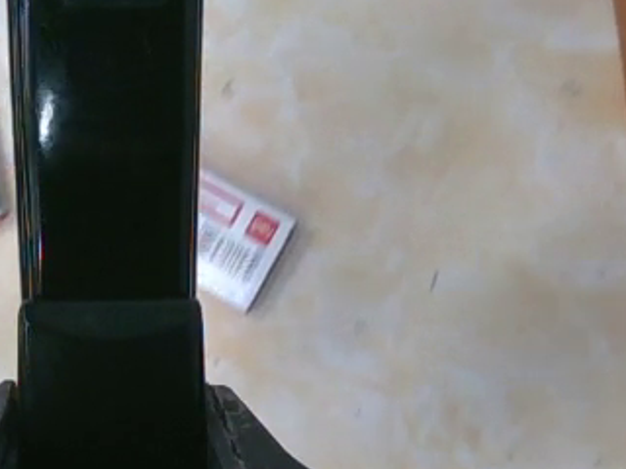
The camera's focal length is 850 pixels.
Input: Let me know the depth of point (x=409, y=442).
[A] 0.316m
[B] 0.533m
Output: A
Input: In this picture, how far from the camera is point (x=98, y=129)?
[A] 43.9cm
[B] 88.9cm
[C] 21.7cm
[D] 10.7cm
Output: D
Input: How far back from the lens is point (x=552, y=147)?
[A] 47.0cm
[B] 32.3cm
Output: B
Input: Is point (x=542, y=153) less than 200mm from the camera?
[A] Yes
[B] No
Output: B
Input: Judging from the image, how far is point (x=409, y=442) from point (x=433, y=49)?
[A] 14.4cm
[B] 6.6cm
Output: A
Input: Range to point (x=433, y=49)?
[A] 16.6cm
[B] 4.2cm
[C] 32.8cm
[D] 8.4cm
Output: C
